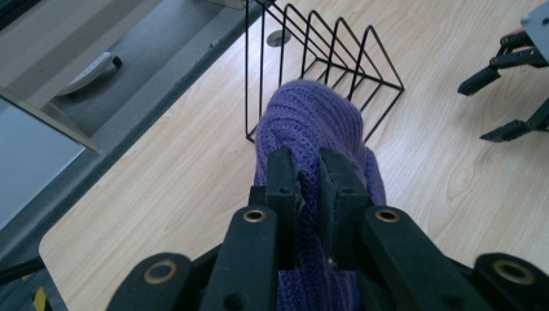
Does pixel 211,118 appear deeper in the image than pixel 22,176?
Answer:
No
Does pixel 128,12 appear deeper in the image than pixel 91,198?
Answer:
Yes
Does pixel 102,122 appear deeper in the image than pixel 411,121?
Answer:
Yes
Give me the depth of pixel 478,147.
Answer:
344mm
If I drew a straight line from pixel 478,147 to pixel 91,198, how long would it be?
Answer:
581mm
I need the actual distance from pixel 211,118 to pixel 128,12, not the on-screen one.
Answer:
1082mm
